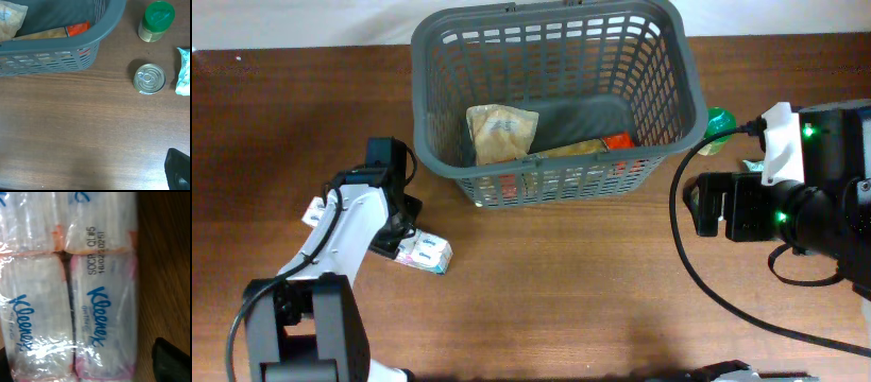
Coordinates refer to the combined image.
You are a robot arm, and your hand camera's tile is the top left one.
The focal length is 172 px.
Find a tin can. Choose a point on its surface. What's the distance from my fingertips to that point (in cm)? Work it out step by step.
Where the fingertips would meet: at (77, 157), depth: about 9.5 cm
Tin can: at (150, 78), depth: about 42.9 cm
Forward = object depth - fingertip depth = 42.9 - 9.5 = 33.4 cm
Right of the fingertips: about 18.1 cm
Down from the fingertips: about -7.5 cm
Total distance = sqrt(forward^2 + right^2 + down^2) = sqrt(33.4^2 + 18.1^2 + (-7.5)^2) = 38.7 cm
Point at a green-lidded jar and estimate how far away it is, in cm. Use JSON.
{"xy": [157, 20], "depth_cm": 39.0}
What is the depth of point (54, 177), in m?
0.461
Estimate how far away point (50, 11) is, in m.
0.493
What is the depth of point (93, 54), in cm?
35.1
